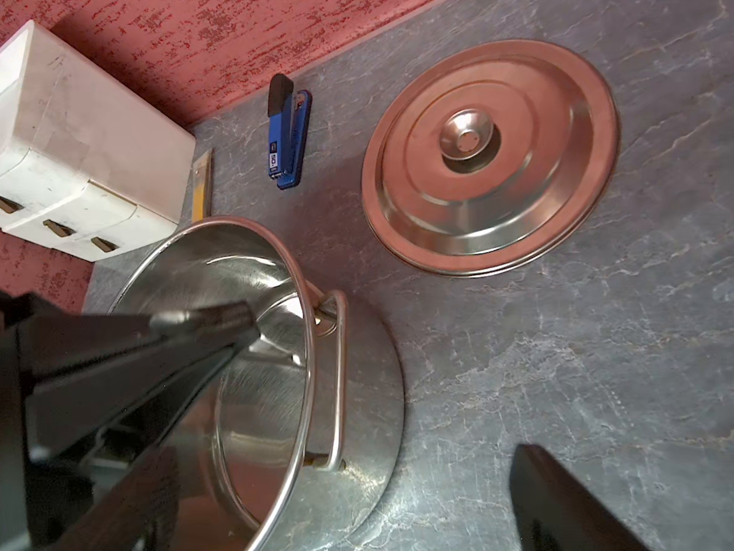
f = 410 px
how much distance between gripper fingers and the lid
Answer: 37.2cm.
